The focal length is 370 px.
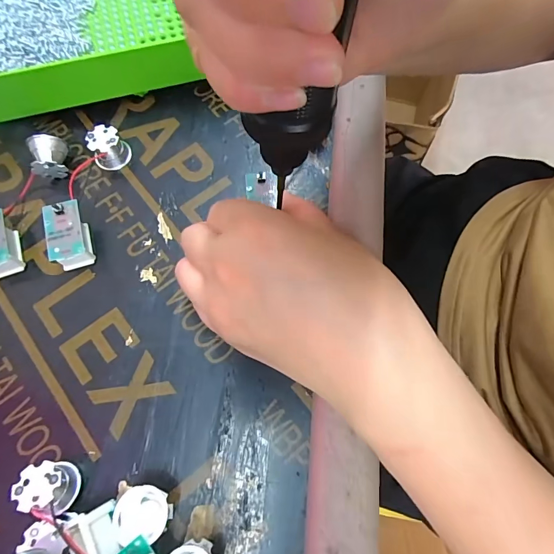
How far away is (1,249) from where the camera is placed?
201 mm

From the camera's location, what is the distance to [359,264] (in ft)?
0.495

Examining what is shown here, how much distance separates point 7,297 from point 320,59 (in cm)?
20.9

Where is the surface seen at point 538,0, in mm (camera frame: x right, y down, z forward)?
(162, -171, 229)

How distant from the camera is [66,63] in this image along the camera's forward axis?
211 mm

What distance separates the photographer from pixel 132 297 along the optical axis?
0.208 meters

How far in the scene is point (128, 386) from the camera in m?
0.193

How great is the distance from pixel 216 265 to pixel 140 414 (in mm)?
97

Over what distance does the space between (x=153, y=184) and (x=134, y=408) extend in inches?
5.23

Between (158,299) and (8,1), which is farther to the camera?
(8,1)

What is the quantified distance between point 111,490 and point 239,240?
0.137m

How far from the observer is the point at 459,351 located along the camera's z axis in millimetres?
259

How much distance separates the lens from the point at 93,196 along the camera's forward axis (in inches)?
9.00

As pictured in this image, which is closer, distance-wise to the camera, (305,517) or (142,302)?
(305,517)

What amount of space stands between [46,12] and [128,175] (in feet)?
0.424

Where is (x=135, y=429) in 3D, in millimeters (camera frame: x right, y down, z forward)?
(-71, 77, 186)

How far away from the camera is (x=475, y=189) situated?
357mm

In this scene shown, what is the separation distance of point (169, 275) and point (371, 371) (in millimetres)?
126

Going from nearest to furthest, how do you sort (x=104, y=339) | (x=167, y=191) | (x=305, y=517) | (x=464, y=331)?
(x=305, y=517) < (x=104, y=339) < (x=167, y=191) < (x=464, y=331)

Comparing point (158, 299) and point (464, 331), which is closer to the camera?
point (158, 299)

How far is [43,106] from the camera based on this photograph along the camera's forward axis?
233 millimetres

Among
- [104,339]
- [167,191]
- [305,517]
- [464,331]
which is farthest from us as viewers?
[464,331]

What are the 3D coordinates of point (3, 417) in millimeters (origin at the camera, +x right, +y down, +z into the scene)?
(-138, 71, 187)
